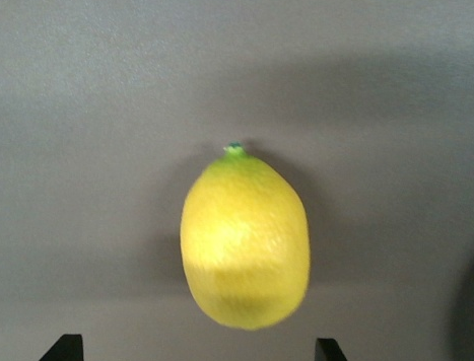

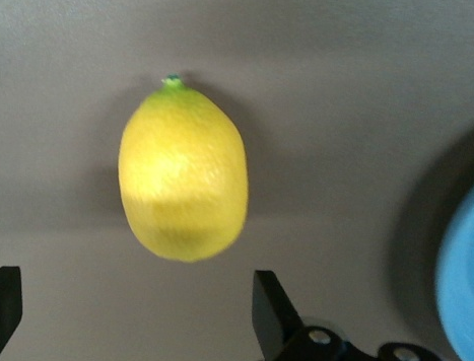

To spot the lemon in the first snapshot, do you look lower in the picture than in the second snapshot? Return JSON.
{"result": "yes"}
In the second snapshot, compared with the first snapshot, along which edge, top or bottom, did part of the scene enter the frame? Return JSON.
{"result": "bottom"}
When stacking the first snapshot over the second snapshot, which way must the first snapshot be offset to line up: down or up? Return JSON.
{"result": "up"}
